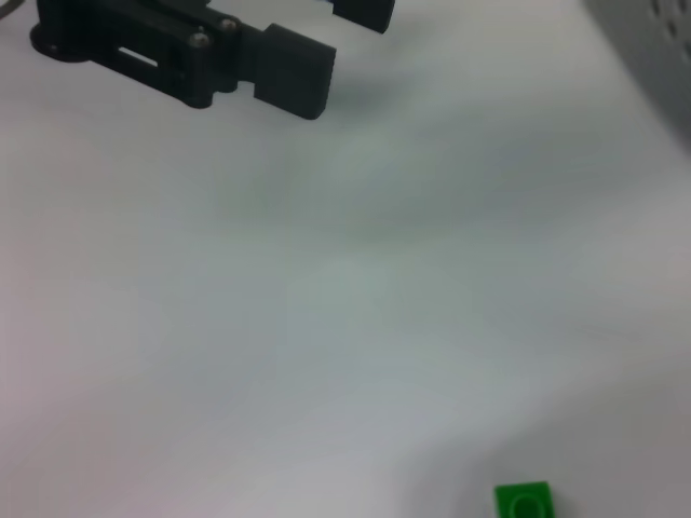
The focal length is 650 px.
**Question:** Would you say the surface at (95, 216) sits under 60 centimetres away from the camera?
**Answer:** yes

**Question:** Give the range difference of the surface at (130, 231) relative to the surface at (442, 416). [cm] No need to be exact.
**Answer:** 4 centimetres

**Question:** Give me the depth of the surface at (42, 425). [cm] No need to be exact.
**Answer:** 22 centimetres

**Question:** Between the surface at (173, 442) and the surface at (442, 416), how far is it (cm)? No need to be exact.
**Answer:** 9 centimetres

